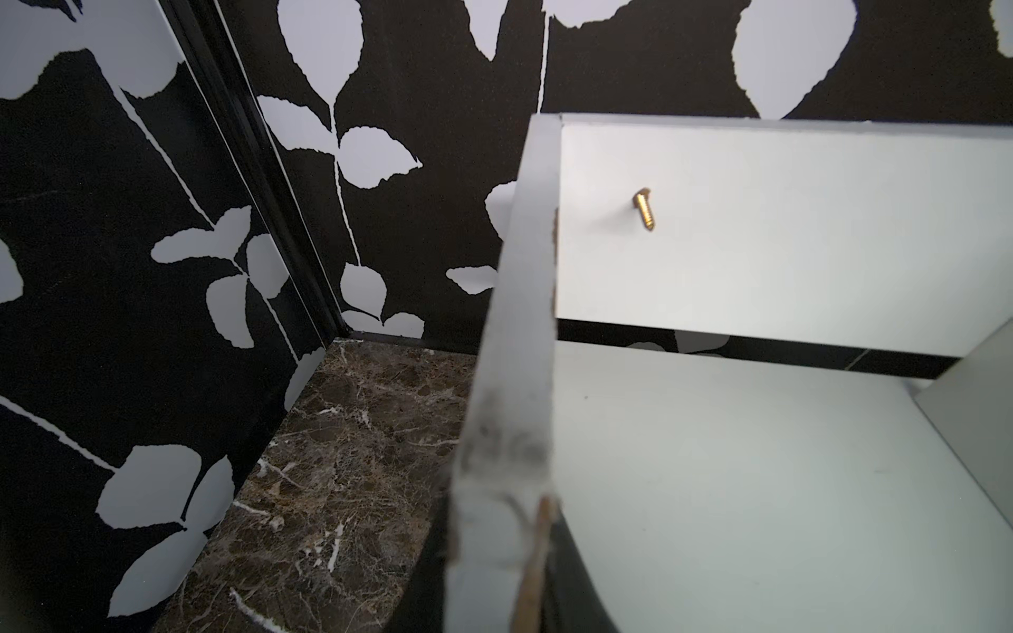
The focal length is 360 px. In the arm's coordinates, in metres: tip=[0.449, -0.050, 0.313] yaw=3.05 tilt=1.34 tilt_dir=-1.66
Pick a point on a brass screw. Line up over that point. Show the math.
Brass screw: at (641, 203)
Spot straight below the gripper: (498, 507)
Error right in the image ≈ 0.049 m
Error up in the image ≈ 0.076 m
Image right, in the arm's axes = (cos(yaw), sin(yaw)) = (cos(3.05), sin(3.05)) = (-0.996, 0.091)
Image up, in the arm's axes = (-sin(yaw), cos(yaw)) = (-0.091, -0.996)
Move = error right × image right + error up × image up = 0.049 × (-0.996, 0.091) + 0.076 × (-0.091, -0.996) = (-0.056, -0.071) m
New position = tip + move = (0.449, -0.050) + (-0.056, -0.071) = (0.393, -0.121) m
Length of the move = √((-0.056)² + (-0.071)²) = 0.090 m
Lined up before moving (within 0.02 m)? 0.090 ≥ 0.02, so no
